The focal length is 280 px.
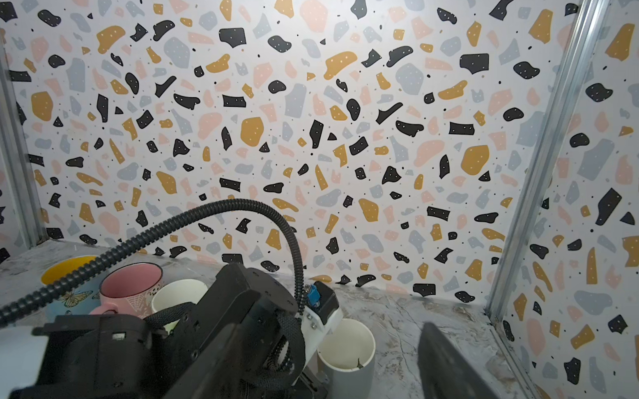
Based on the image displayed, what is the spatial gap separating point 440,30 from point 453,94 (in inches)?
4.77

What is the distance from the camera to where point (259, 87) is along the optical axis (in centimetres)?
60.2

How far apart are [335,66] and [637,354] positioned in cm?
64.4

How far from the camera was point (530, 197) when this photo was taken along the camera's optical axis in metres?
0.577

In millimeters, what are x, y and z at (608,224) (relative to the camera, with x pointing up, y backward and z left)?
(-38, -431, -467)

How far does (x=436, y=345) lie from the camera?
0.271 ft

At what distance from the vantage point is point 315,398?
11.11 inches

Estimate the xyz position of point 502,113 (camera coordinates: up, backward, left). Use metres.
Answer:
(0.170, -0.555, -0.383)

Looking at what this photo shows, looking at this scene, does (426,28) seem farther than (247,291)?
Yes

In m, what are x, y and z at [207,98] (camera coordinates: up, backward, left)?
(0.214, -0.623, 0.252)

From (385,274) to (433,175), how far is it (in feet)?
0.868

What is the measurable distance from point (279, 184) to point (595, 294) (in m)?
0.620

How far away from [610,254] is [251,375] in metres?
0.552

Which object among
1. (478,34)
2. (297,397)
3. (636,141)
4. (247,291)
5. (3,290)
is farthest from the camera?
(3,290)

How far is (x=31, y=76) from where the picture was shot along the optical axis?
25.42 inches

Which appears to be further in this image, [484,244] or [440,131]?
[484,244]

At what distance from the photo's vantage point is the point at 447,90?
21.86 inches

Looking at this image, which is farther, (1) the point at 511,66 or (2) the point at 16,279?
(2) the point at 16,279

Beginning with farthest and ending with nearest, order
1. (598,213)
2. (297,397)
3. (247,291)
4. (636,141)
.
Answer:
(598,213) > (636,141) > (297,397) > (247,291)

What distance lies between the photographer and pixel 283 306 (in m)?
0.231

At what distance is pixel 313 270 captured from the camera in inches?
28.97

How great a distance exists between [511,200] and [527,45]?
0.992 ft

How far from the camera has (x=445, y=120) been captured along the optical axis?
57.5 centimetres
